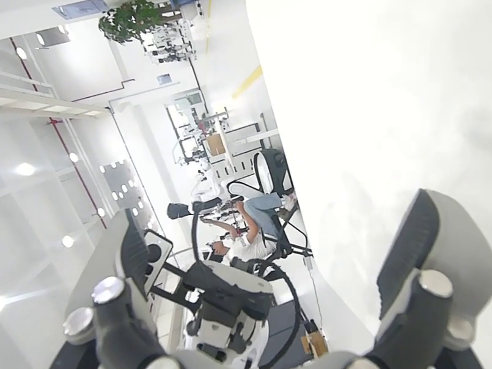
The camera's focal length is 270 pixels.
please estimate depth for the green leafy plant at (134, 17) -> about 483.3 cm
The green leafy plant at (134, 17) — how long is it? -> about 110.5 cm
